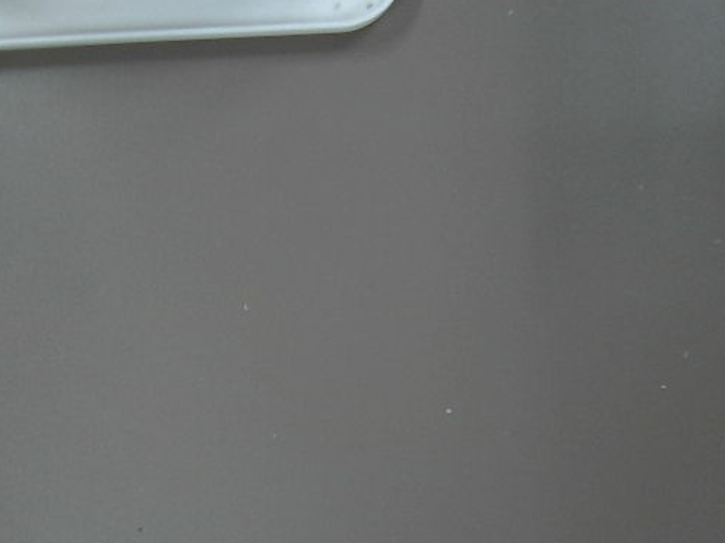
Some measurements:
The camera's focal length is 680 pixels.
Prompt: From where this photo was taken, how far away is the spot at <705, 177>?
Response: 357 millimetres from the camera.

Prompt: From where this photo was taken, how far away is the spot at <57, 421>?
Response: 333 millimetres from the camera.

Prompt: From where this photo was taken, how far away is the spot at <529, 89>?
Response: 359 millimetres from the camera.

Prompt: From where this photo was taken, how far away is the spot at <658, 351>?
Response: 347 millimetres from the camera.

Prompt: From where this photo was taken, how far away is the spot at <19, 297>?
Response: 339 millimetres from the camera.

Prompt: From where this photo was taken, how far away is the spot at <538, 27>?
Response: 363 millimetres from the camera.

